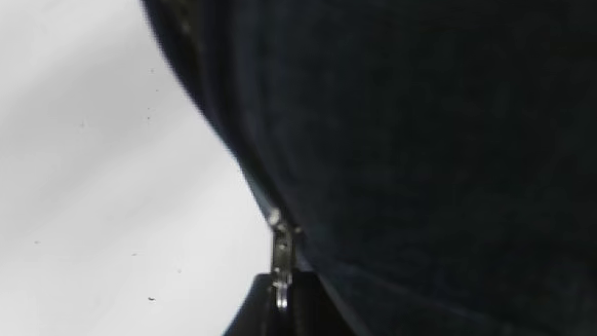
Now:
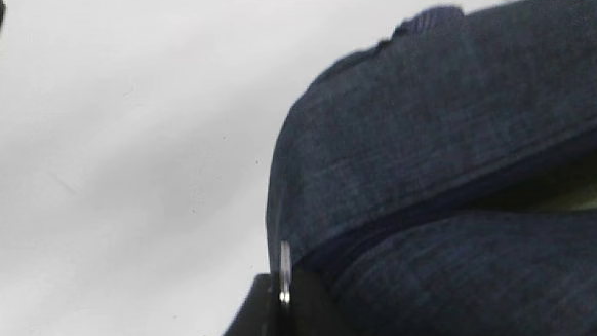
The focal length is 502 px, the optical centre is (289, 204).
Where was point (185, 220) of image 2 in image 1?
[132, 132]
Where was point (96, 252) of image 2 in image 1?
[18, 194]
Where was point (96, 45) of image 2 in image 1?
out of view
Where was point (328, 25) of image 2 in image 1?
out of view
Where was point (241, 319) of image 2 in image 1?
on the gripper
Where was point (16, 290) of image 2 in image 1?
out of view
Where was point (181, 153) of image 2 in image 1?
[118, 55]
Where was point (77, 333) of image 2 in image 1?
out of view
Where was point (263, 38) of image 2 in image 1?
out of view
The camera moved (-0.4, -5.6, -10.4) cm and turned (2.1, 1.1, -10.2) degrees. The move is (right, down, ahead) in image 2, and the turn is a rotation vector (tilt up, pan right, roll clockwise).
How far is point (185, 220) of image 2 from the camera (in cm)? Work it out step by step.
In image 1: (132, 132)
Lens distortion: small
Corrected for the turn = (132, 132) rotated by (-2.1, -1.1, 10.2) degrees = (136, 123)
Disparity in y = 123 − 220 = -97 px
Pixels from centre = 123 − 204 = -81 px
Depth = (focal length × move down − pixels from centre × move ahead) / disparity = (502 × (-5.6) − (-81) × (-10.4)) / (-97) = (-2811.2 − 842.4) / (-97) = -3653.6 / (-97) = 37.7 cm
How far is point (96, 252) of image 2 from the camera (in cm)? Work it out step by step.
In image 1: (18, 194)
Lens distortion: small
Corrected for the turn = (18, 194) rotated by (-2.1, -1.1, 10.2) degrees = (10, 163)
Disparity in y = 163 − 252 = -89 px
Pixels from centre = 163 − 204 = -41 px
Depth = (focal length × move down − pixels from centre × move ahead) / disparity = (502 × (-5.6) − (-41) × (-10.4)) / (-89) = (-2811.2 − 426.4) / (-89) = -3237.6 / (-89) = 36.4 cm
